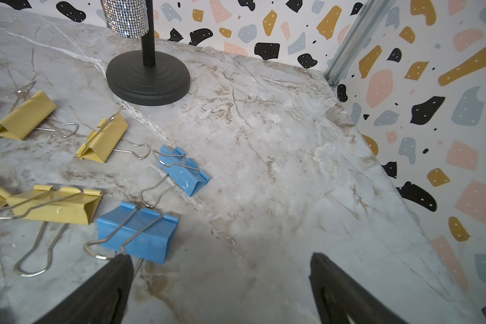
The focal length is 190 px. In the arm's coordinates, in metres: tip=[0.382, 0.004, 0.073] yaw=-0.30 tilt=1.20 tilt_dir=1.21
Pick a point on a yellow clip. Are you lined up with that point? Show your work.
Yellow clip: at (74, 210)
Where the gripper would land, going straight down: (208, 286)
Error right in the picture ≈ -0.104 m
Error up in the picture ≈ 0.037 m
Picture right, in the arm's axes = (cos(yaw), sin(yaw)) = (cos(-0.30), sin(-0.30)) = (0.955, -0.296)
Picture up, in the arm's axes = (-sin(yaw), cos(yaw)) = (0.296, 0.955)
Move = error right × picture right + error up × picture up = -0.104 × (0.955, -0.296) + 0.037 × (0.296, 0.955) = (-0.088, 0.066) m
New position = tip + move = (0.382, 0.004) + (-0.088, 0.066) = (0.294, 0.070) m
Length of the move = √((-0.088)² + 0.066²) = 0.110 m
Lined up (within 0.02 m)? 0.110 ≥ 0.02, so no
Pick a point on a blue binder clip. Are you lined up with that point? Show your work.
Blue binder clip: at (126, 222)
Where the gripper would land, going straight down: (208, 286)
Error right in the picture ≈ -0.065 m
Error up in the picture ≈ 0.030 m
Picture right, in the arm's axes = (cos(yaw), sin(yaw)) = (cos(-0.30), sin(-0.30)) = (0.955, -0.296)
Picture up, in the arm's axes = (-sin(yaw), cos(yaw)) = (0.296, 0.955)
Move = error right × picture right + error up × picture up = -0.065 × (0.955, -0.296) + 0.030 × (0.296, 0.955) = (-0.053, 0.048) m
New position = tip + move = (0.382, 0.004) + (-0.053, 0.048) = (0.329, 0.052) m
Length of the move = √((-0.053)² + 0.048²) = 0.072 m
Lined up (within 0.02 m)? 0.072 ≥ 0.02, so no
